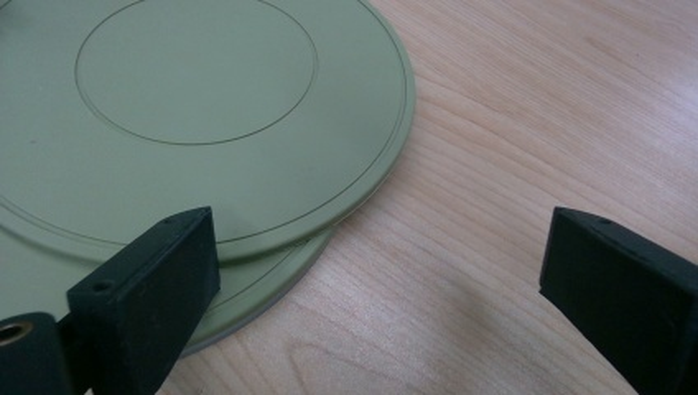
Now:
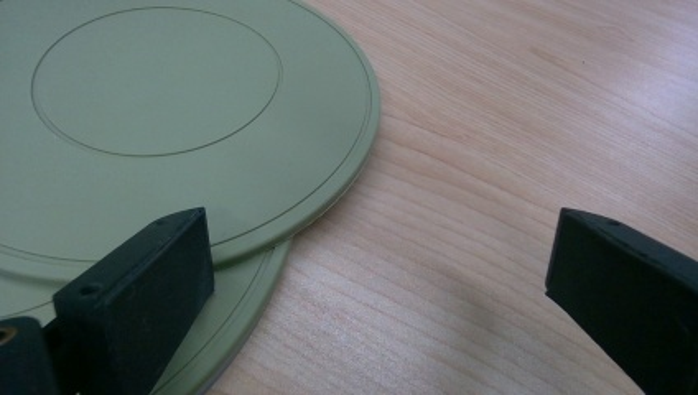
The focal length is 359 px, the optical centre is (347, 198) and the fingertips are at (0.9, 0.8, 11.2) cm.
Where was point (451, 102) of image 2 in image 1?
[505, 81]
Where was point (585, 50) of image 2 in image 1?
[640, 43]
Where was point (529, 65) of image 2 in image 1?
[583, 53]
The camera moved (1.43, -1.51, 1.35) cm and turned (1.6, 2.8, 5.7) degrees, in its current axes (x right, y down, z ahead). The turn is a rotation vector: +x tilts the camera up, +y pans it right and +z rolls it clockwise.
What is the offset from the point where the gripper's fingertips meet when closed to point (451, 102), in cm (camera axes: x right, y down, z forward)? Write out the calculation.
Same point in image 1: (505, 81)
Lens distortion: small
Corrected for the turn = (505, 81) rotated by (-1.6, -2.8, -5.7) degrees = (472, 80)
Shift in y = 80 - 102 = -22 px
Pixels from centre = 80 - 198 = -118 px
Depth = (focal length * move down - pixels from centre * move ahead) / shift = (359 * (-1.51) - (-118) * 1.35) / (-22) = (-542.09 - (-159.3)) / (-22) = -382.79 / (-22) = 17.4 cm
Right of the camera = (x - centre x) * depth / focal length = (451 - 347) * 17.4 / 359 = 5.0 cm
Down from the camera = (y - centre y) * depth / focal length = (102 - 198) * 17.4 / 359 = -4.7 cm
Offset = (right, down, depth) - fingertips = (5.0, -4.7, 17.4) - (0.9, 0.8, 11.2) = (4.1, -5.5, 6.2) cm
If I closed now, would that point be between the fingertips? no
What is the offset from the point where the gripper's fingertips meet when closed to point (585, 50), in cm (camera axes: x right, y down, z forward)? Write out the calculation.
Same point in image 1: (640, 43)
Lens distortion: small
Corrected for the turn = (640, 43) rotated by (-1.6, -2.8, -5.7) degrees = (593, 34)
Shift in y = 34 - 50 = -16 px
Pixels from centre = 34 - 198 = -164 px
Depth = (focal length * move down - pixels from centre * move ahead) / shift = (359 * (-1.51) - (-164) * 1.35) / (-16) = (-542.09 - (-221.4)) / (-16) = -320.69 / (-16) = 20.0 cm
Right of the camera: about 13.4 cm
Down from the camera: about -8.4 cm
Offset = (right, down, depth) - fingertips = (13.4, -8.4, 20.0) - (0.9, 0.8, 11.2) = (12.5, -9.2, 8.8) cm
If I closed now, would that point be between the fingertips? no
